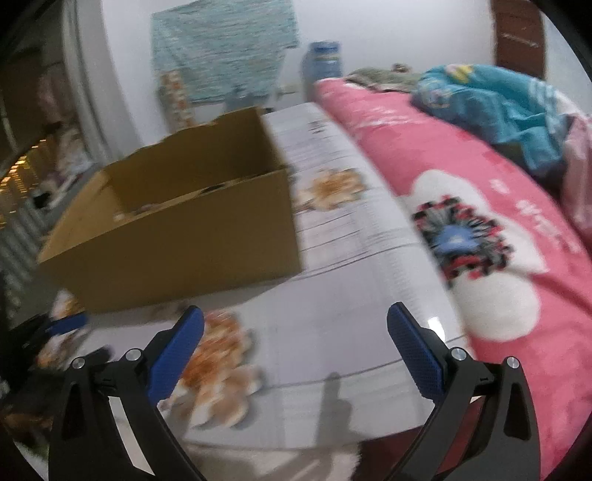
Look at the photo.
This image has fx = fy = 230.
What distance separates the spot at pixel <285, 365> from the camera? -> 16.3 centimeters
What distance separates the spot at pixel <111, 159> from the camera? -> 135.0 centimeters
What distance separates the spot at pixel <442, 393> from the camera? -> 5.1 centimeters
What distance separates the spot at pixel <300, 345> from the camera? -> 17.1 centimeters
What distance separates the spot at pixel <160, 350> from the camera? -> 6.9 centimeters
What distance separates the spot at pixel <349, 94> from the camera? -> 53.1 centimeters
